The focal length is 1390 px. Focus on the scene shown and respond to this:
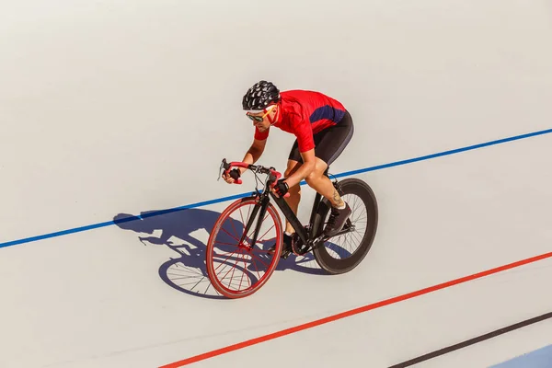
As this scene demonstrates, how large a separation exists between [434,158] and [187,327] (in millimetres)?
5090

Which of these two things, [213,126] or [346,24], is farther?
[346,24]

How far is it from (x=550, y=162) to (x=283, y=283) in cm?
459

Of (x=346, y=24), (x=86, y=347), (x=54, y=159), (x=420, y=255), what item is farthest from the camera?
(x=346, y=24)

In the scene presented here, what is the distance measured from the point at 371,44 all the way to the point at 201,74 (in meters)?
2.83

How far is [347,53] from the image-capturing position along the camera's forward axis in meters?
18.2

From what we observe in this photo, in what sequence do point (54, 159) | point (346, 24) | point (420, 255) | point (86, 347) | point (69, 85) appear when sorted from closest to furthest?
1. point (86, 347)
2. point (420, 255)
3. point (54, 159)
4. point (69, 85)
5. point (346, 24)

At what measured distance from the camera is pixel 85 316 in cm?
1008

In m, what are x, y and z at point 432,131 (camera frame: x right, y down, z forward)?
(1.73, -0.58, 15.37)

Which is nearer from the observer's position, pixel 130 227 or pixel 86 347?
pixel 86 347

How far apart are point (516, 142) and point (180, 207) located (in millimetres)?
4253

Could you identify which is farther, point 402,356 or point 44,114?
point 44,114

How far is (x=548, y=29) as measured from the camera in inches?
803

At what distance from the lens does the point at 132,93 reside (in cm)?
1617

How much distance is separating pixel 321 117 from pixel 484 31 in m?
9.99

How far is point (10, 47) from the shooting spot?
17453 mm

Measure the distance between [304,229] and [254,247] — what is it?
0.71 meters

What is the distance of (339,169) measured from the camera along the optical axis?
45.8 feet

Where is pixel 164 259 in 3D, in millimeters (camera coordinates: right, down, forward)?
(-902, 612, 11250)

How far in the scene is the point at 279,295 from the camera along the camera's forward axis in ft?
34.9

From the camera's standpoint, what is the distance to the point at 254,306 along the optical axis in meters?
10.4

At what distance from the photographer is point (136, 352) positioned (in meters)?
9.50

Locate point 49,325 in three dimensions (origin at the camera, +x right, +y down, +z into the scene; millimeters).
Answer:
(-1617, 1007, 9937)
